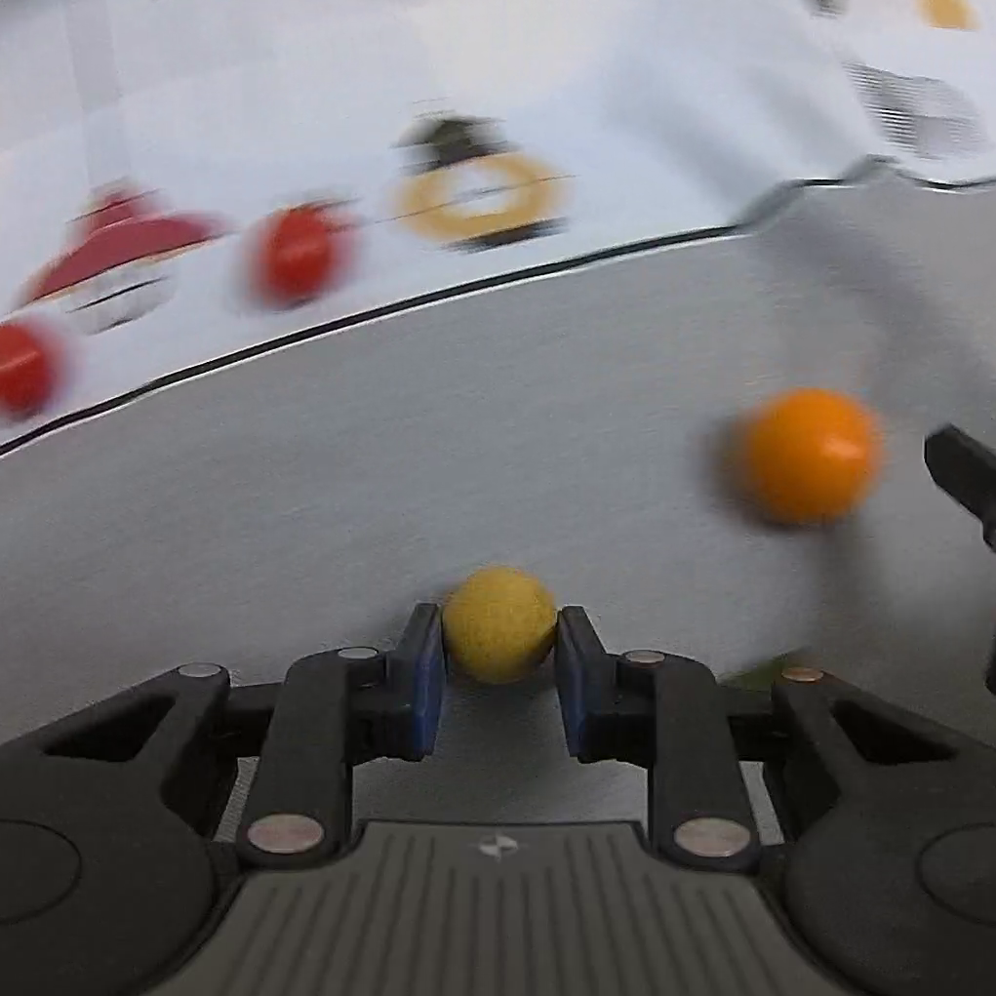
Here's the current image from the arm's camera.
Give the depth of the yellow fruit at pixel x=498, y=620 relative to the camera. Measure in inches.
5.5 in
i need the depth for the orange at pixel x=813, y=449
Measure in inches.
7.0 in
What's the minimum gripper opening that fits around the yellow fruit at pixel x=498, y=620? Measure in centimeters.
2.4 cm
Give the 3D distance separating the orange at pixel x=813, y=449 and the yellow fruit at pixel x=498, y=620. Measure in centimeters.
9.6 cm
